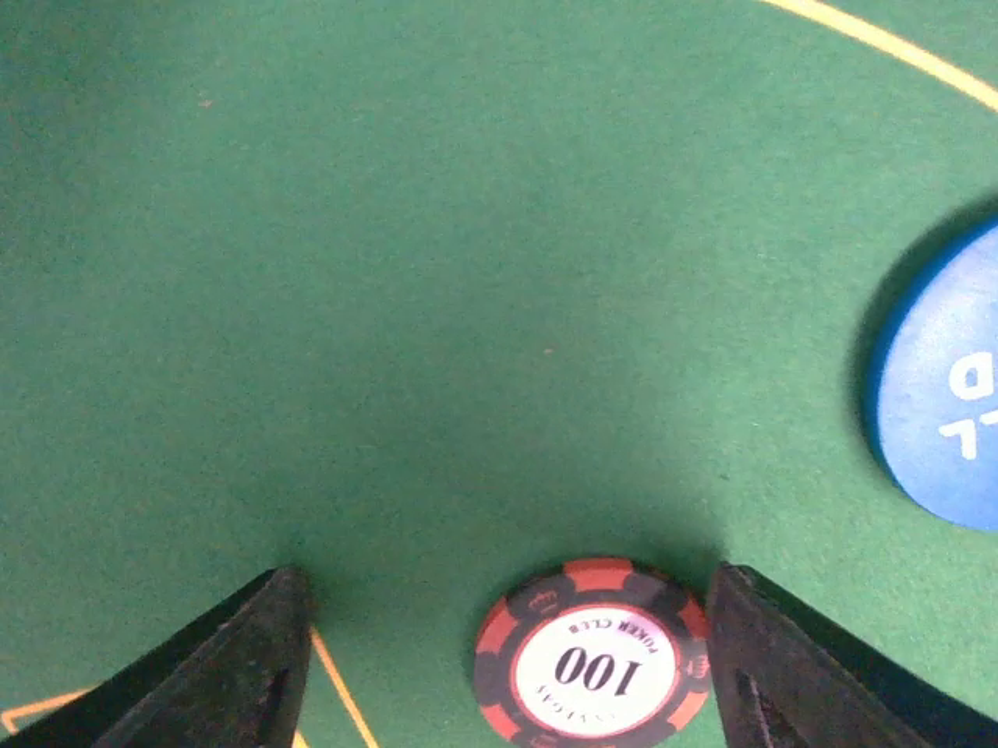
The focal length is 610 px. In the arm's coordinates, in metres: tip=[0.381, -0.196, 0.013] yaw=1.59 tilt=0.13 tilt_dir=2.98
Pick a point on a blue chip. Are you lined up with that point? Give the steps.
Blue chip: at (930, 396)
Spot straight below the gripper: (509, 601)
Offset right in the image: about 0.059 m
Offset up in the image: about 0.034 m
Image right, in the arm's axes = (cos(yaw), sin(yaw)) = (cos(1.59), sin(1.59)) = (-0.019, 1.000)
Image up, in the arm's axes = (-sin(yaw), cos(yaw)) = (-1.000, -0.019)
Move = offset right * image right + offset up * image up = 0.059 * (-0.019, 1.000) + 0.034 * (-1.000, -0.019) = (-0.035, 0.058) m
Goal = tip + move = (0.381, -0.196) + (-0.035, 0.058) = (0.346, -0.138) m
Length of the move = sqrt((-0.035)^2 + 0.058^2) = 0.068 m
Lined up (within 0.02 m)? 0.068 >= 0.02, so no
